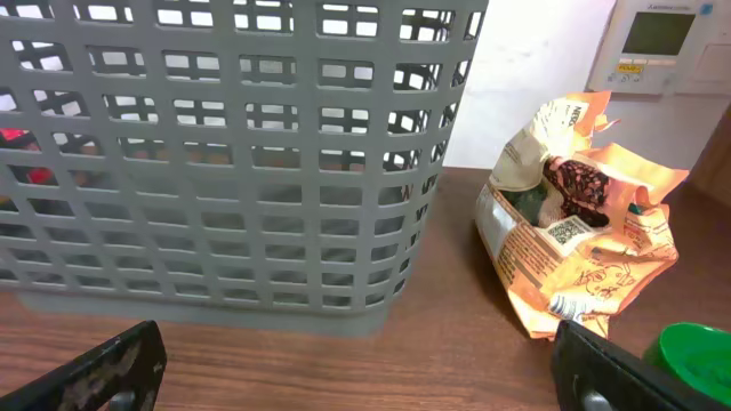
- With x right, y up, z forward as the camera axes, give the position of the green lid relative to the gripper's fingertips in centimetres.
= 18.7, -5.0, 11.6
